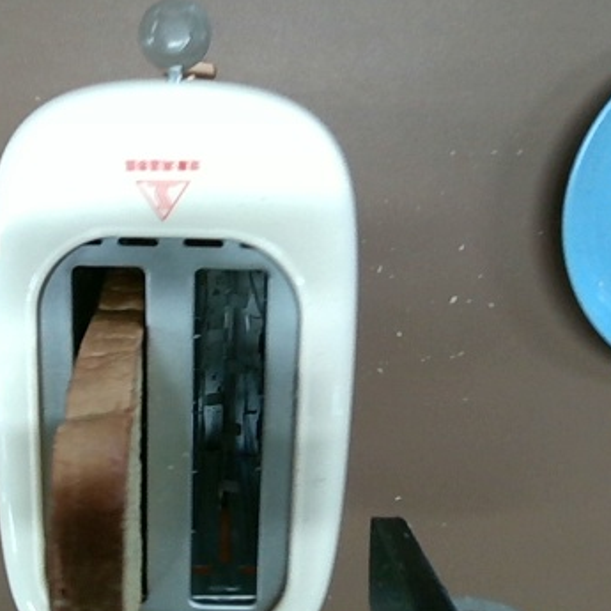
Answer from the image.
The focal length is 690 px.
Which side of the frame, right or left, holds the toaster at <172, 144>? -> left
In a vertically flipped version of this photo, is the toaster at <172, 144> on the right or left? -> left
